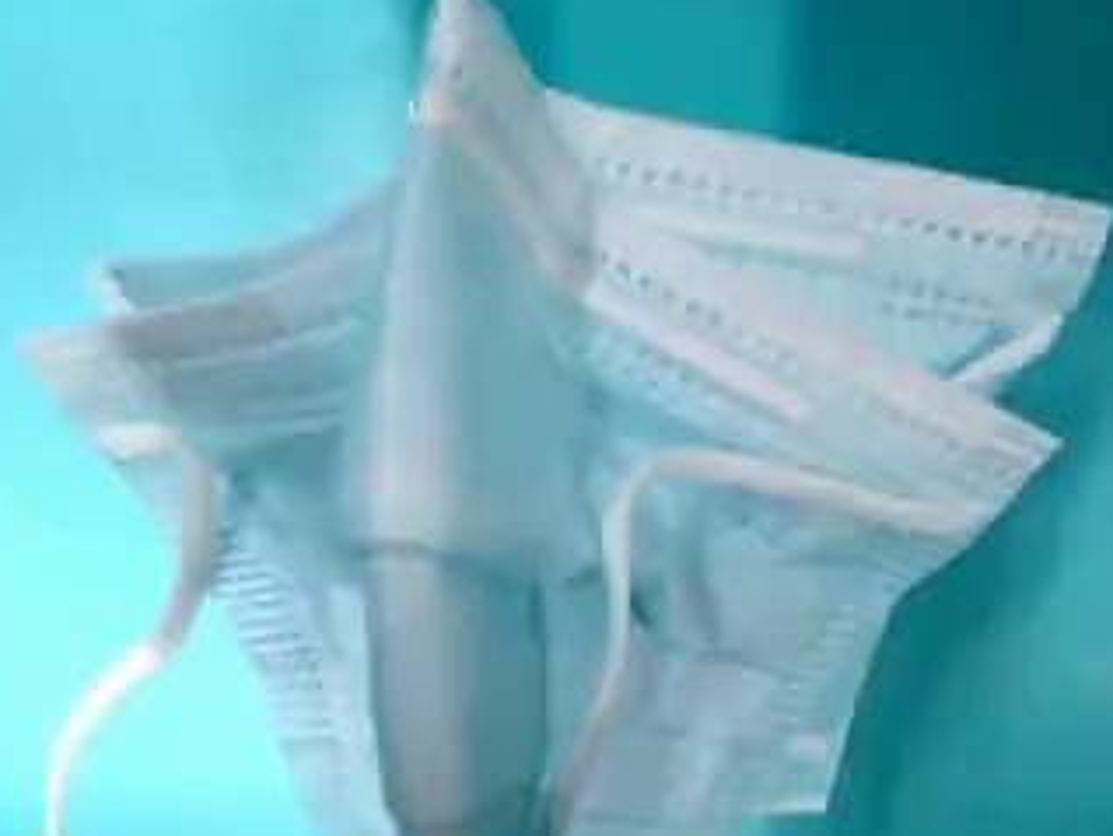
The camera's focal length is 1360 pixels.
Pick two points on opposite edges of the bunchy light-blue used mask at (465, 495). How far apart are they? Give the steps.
Real size ≈ 10.4 cm
Edge pixels: (110, 265), (841, 738)
Size in pixels = √((841 - 110)² + (738 - 265)²) = 871 px
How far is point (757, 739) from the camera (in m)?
0.164
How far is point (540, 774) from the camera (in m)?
0.127
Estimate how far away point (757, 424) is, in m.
0.145
